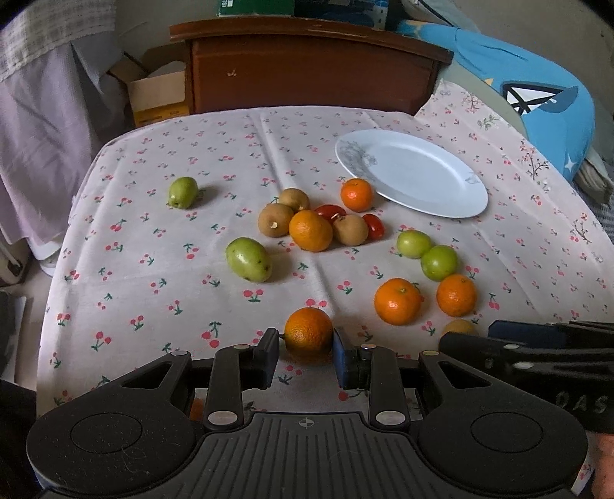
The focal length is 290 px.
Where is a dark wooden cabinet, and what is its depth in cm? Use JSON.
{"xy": [307, 73], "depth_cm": 39.4}
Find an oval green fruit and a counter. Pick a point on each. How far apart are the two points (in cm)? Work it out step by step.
Oval green fruit: at (248, 259), depth: about 18.9 cm
Counter: at (153, 276), depth: about 19.4 cm
Gap in the image plane: about 7.8 cm
Depth gap = 19.4 - 18.9 = 0.5 cm
Total distance = sqrt(gap in the image plane^2 + depth gap^2) = sqrt(7.8^2 + 0.5^2) = 7.8 cm
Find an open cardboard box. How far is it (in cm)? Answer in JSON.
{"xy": [153, 96], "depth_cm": 43.9}
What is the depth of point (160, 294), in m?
0.185
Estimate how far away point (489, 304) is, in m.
0.206
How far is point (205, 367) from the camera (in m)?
0.091
